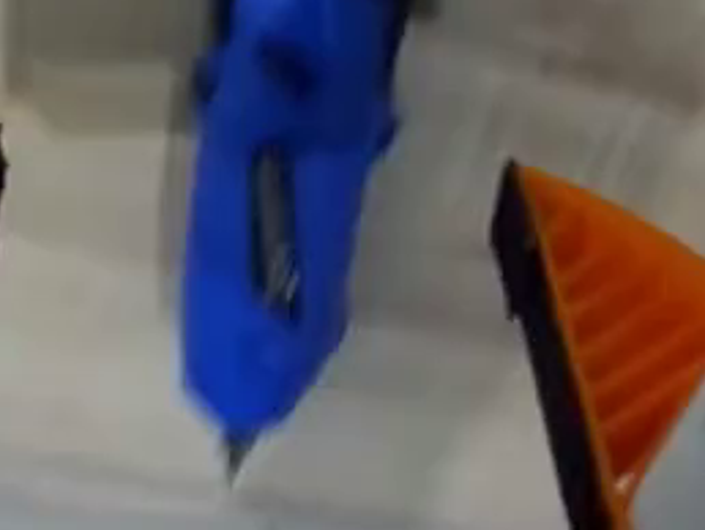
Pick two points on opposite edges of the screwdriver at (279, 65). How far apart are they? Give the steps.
Actual size ≈ 4.9 cm
Endpoints: (201, 59), (395, 75)
Apparent size = √((395 − 201)² + (75 − 59)²) = 195 px
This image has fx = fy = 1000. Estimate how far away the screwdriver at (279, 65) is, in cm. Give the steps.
Depth = focal length × actual size / apparent size = 1000 × 4.9 / 195 = 25.1 cm
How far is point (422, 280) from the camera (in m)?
0.316
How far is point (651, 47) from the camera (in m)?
0.288
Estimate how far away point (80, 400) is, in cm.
33.0
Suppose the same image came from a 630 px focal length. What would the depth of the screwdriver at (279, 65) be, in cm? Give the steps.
Depth = focal length × actual size / apparent size = 630 × 4.9 / 195 = 15.8 cm
